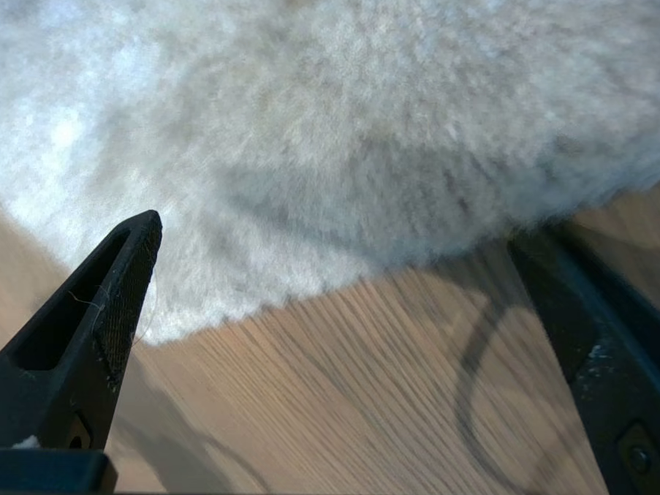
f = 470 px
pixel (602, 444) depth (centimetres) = 9
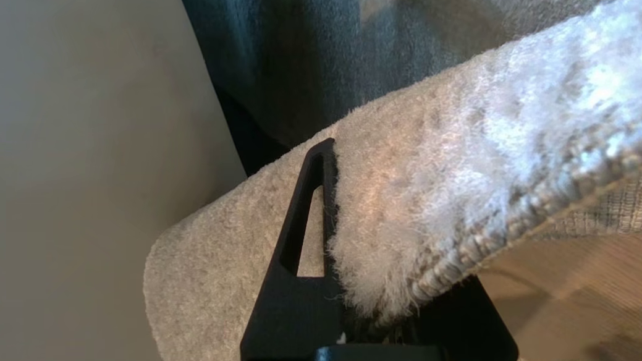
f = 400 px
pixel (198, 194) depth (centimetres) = 28
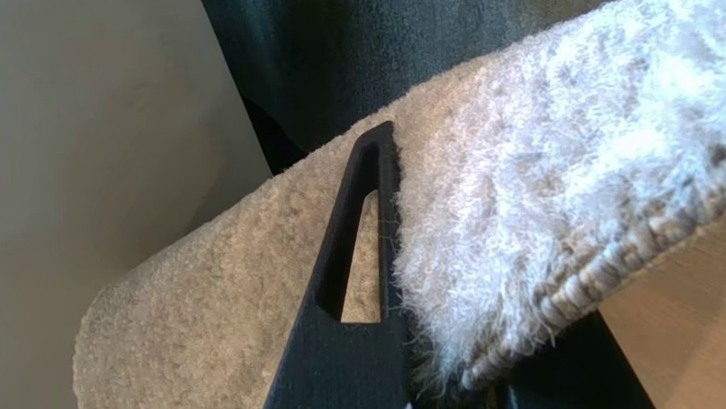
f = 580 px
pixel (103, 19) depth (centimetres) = 23
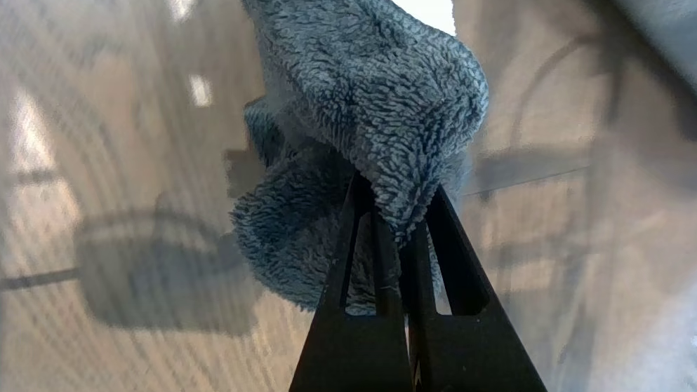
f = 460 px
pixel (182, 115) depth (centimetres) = 23
